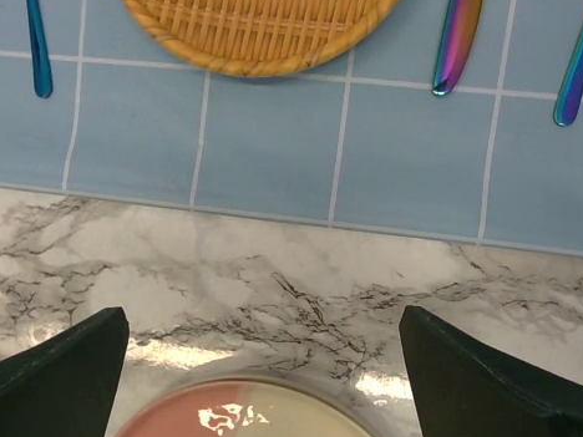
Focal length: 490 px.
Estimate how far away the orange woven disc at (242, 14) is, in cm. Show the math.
True span ≈ 13.6 cm
Opposite edges: (132, 14), (386, 14)
Span in pixels = 386 − 132 = 254 px
Depth = focal length × true span ÷ span in pixels = 490 × 13.6 ÷ 254 = 26.2 cm
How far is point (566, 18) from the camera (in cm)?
25.6
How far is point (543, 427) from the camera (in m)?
0.068
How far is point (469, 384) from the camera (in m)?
0.095
